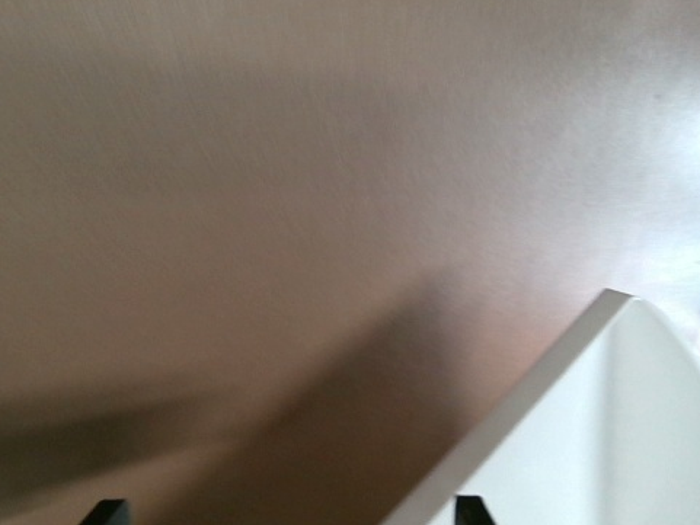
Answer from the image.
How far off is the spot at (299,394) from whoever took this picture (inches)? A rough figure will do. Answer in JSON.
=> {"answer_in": 9}
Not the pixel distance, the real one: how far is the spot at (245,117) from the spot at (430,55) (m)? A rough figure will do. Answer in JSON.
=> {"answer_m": 0.08}
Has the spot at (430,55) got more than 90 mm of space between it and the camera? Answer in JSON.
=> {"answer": true}
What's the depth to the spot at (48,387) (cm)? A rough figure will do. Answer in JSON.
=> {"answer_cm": 15}
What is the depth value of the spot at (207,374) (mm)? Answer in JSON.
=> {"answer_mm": 185}
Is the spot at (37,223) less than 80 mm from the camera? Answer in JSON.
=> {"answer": false}
